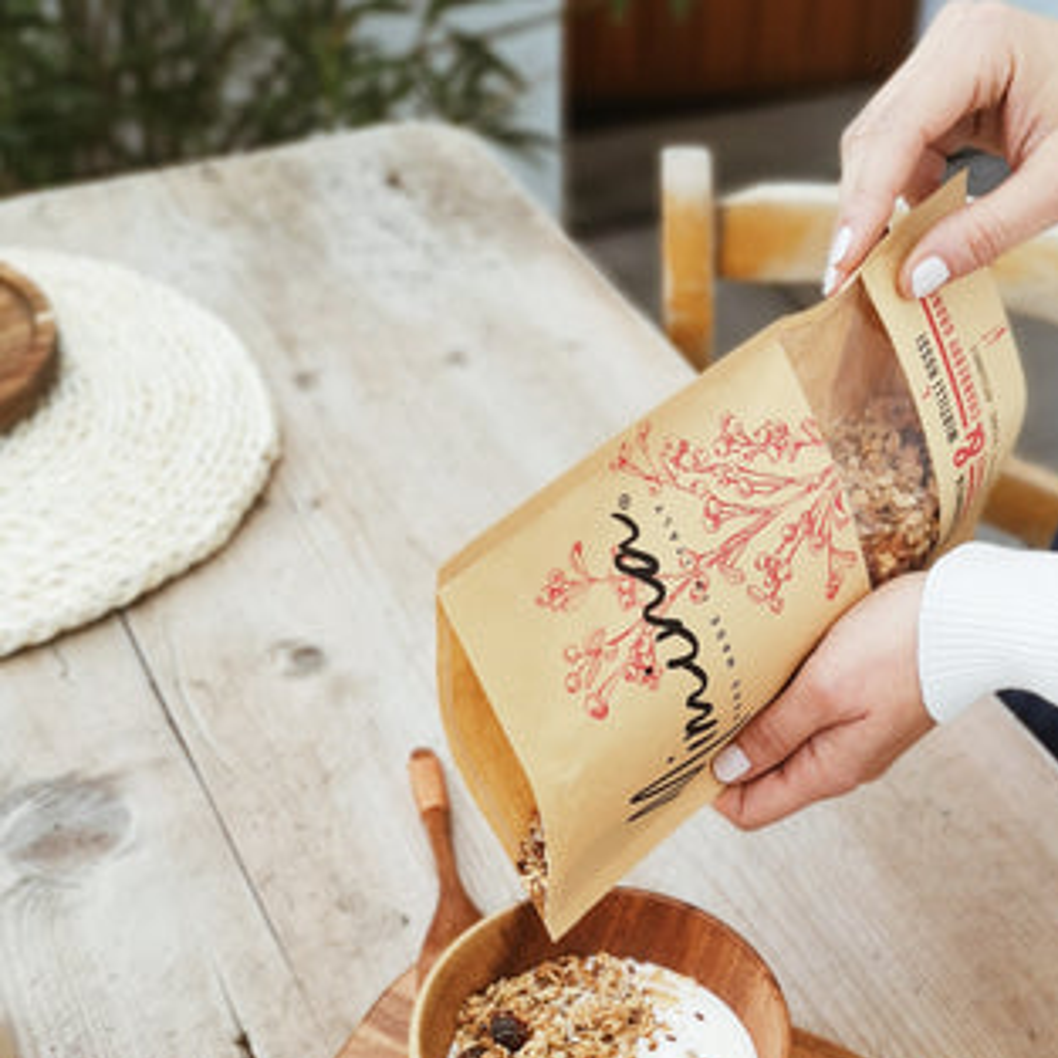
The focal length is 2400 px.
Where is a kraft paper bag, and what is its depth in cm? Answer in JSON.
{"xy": [714, 566], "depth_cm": 85.6}
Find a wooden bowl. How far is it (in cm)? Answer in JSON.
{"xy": [620, 938], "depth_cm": 93.3}
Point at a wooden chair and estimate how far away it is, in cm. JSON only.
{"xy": [796, 255], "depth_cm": 134.5}
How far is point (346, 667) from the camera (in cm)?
113.0
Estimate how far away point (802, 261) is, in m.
1.348
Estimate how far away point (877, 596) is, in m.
0.915
